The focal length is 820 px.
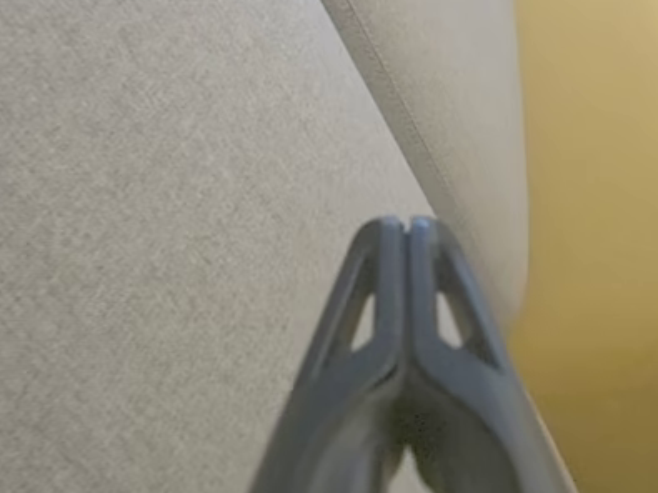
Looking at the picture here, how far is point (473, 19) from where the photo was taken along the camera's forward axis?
2.940ft

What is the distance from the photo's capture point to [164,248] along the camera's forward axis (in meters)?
0.238

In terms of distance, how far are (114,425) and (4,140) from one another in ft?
0.239

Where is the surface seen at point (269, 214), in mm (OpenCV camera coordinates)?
(-21, -12, 294)

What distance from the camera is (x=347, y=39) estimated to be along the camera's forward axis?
2.055ft

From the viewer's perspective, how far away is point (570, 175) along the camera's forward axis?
1053 mm

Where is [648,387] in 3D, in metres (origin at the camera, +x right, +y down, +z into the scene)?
(0.315, 0.139, 0.793)

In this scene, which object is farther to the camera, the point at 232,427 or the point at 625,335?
the point at 625,335

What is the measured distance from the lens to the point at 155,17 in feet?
0.869

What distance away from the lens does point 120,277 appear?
0.219 metres

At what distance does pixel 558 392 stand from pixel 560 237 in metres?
0.217

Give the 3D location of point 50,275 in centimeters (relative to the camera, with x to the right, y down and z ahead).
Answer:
(-6.5, 0.6, 20.0)

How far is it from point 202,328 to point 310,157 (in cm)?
11.8

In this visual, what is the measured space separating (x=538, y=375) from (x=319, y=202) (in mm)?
579

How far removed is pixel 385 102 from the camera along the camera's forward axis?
0.658m

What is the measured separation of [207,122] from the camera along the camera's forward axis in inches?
10.80

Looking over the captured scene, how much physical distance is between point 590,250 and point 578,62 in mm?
460

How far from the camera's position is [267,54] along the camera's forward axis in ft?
1.102

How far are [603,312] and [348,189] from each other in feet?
1.873
